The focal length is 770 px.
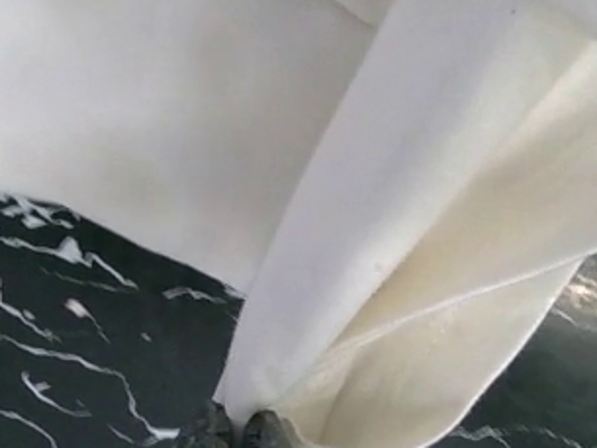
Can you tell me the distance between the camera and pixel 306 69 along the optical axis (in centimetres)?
18.6

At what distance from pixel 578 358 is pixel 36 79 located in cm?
18.4

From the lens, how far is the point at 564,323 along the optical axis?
0.244 meters

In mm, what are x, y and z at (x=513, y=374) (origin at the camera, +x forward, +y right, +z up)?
(252, 71, -50)

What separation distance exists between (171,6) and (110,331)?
12.1 cm

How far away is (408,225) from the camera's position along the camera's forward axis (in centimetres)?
14.4

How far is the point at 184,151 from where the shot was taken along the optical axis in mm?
199

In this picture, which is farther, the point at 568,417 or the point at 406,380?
the point at 568,417

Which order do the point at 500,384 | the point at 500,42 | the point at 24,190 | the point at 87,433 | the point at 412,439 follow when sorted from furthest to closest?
the point at 87,433 → the point at 500,384 → the point at 24,190 → the point at 412,439 → the point at 500,42

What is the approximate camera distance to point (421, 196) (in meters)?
0.142

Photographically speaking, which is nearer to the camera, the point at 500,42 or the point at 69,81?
the point at 500,42

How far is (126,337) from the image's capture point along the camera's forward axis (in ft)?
0.853

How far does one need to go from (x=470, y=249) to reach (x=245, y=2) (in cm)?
7.6

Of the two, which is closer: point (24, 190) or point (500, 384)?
point (24, 190)

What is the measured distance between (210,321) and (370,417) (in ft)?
0.322

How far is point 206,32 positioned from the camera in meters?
0.187

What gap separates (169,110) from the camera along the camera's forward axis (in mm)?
197

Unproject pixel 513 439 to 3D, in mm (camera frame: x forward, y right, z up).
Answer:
(259, 74, -74)

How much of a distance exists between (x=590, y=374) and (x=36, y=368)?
0.191 meters

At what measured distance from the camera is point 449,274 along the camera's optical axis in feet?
0.532

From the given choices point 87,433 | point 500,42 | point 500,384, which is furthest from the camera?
point 87,433

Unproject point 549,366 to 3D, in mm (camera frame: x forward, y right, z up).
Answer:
(249, 81, -47)
